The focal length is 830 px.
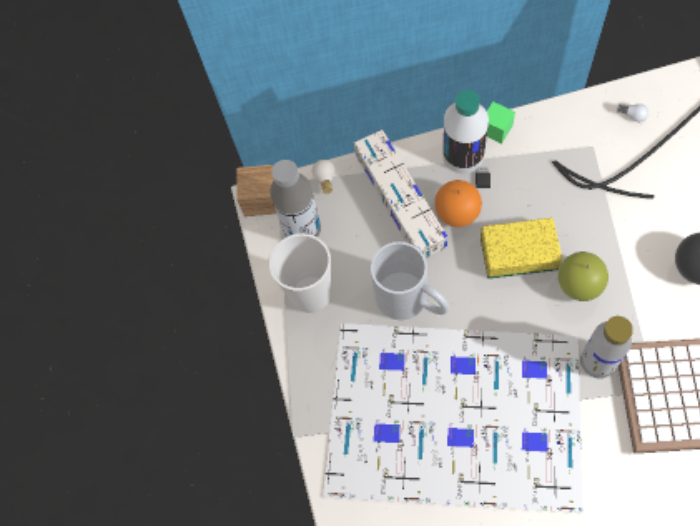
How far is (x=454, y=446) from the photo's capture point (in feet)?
3.231

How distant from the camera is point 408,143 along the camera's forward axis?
1156 millimetres

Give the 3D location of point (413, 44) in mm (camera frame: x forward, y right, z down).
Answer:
(1560, 120, -415)

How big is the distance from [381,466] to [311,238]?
10.98 inches

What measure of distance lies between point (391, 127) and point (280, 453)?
719 mm

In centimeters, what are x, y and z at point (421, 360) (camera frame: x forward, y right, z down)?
(102.9, 8.9, 12.0)

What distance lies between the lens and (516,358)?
102.0 cm

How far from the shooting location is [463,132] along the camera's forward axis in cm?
103.8

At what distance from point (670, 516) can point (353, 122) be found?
1.061 m

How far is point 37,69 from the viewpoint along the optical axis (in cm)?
210.6

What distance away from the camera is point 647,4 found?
6.704 ft

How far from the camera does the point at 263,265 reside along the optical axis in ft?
3.611

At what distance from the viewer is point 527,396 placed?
100.0 centimetres

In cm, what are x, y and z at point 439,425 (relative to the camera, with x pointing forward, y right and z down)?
(99.6, 10.8, 19.3)

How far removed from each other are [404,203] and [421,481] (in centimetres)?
34.5

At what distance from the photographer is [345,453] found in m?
0.993
